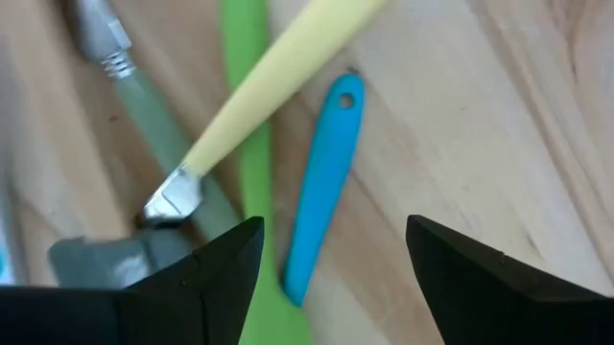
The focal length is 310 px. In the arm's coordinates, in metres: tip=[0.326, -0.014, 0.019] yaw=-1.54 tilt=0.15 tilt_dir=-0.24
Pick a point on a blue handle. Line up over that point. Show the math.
Blue handle: at (321, 182)
Going straight down, the gripper lands at: (329, 202)
Offset right in the picture ≈ -0.003 m
Offset up in the picture ≈ 0.009 m
Picture right, in the arm's axes = (cos(yaw), sin(yaw)) = (cos(-1.54), sin(-1.54)) = (0.031, -1.000)
Picture up, in the arm's axes = (-sin(yaw), cos(yaw)) = (1.000, 0.031)
Move = offset right · picture right + offset up · picture up = -0.003 · (0.031, -1.000) + 0.009 · (1.000, 0.031) = (0.009, 0.003) m
Target = tip + move = (0.326, -0.014) + (0.009, 0.003) = (0.335, -0.011) m
Distance to move = √(0.009² + 0.003²) = 0.009 m
Lined up before the move (within 0.02 m)? 0.009 < 0.02, so yes
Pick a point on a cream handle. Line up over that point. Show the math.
Cream handle: at (278, 78)
Going straight down, the gripper lands at: (329, 202)
Offset right in the picture ≈ -0.019 m
Offset up in the picture ≈ 0.051 m
Picture right, in the arm's axes = (cos(yaw), sin(yaw)) = (cos(-1.54), sin(-1.54)) = (0.031, -1.000)
Picture up, in the arm's axes = (-sin(yaw), cos(yaw)) = (1.000, 0.031)
Move = offset right · picture right + offset up · picture up = -0.019 · (0.031, -1.000) + 0.051 · (1.000, 0.031) = (0.050, 0.021) m
Target = tip + move = (0.326, -0.014) + (0.050, 0.021) = (0.376, 0.007) m
Distance to move = √(0.050² + 0.021²) = 0.054 m
Lined up before the move (within 0.02 m)? 0.054 ≥ 0.02, so no
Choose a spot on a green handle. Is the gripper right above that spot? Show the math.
Green handle: at (251, 144)
Going straight down, the gripper lands at: (329, 202)
Offset right in the picture ≈ -0.032 m
Offset up in the picture ≈ 0.026 m
Picture right, in the arm's axes = (cos(yaw), sin(yaw)) = (cos(-1.54), sin(-1.54)) = (0.031, -1.000)
Picture up, in the arm's axes = (-sin(yaw), cos(yaw)) = (1.000, 0.031)
Move = offset right · picture right + offset up · picture up = -0.032 · (0.031, -1.000) + 0.026 · (1.000, 0.031) = (0.025, 0.033) m
Target = tip + move = (0.326, -0.014) + (0.025, 0.033) = (0.351, 0.019) m
Distance to move = √(0.025² + 0.033²) = 0.041 m
Lined up (within 0.02 m)? 0.041 ≥ 0.02, so no
